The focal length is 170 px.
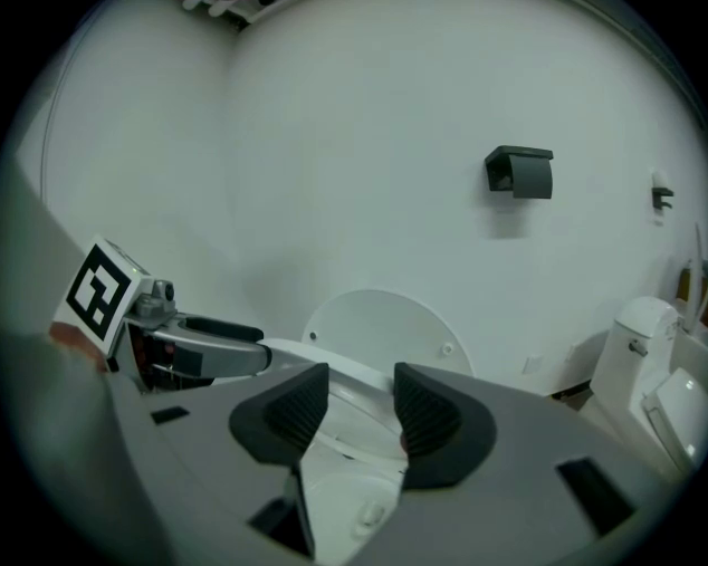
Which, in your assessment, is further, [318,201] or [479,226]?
[318,201]

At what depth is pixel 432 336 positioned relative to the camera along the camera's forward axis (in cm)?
23.0

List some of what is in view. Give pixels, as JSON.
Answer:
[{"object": "black box", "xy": [519, 173]}, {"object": "toilet seat", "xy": [292, 351]}]

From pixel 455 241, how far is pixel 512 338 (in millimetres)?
425

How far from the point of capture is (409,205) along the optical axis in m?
0.454

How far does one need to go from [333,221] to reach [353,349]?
16.01 inches

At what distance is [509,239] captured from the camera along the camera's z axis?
38.4cm

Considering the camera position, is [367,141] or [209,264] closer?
[367,141]

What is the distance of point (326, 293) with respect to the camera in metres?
0.622

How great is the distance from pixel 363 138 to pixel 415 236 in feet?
1.134

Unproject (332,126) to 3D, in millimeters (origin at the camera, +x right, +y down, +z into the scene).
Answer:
(-77, -512, 434)

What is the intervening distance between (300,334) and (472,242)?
0.750 metres

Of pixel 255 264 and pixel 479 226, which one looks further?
pixel 255 264

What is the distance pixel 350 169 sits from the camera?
46.7 cm

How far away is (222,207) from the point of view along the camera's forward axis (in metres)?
0.627

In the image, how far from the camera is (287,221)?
582 millimetres

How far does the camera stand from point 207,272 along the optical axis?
0.567m

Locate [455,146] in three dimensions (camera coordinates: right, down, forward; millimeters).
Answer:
(286, -392, 357)
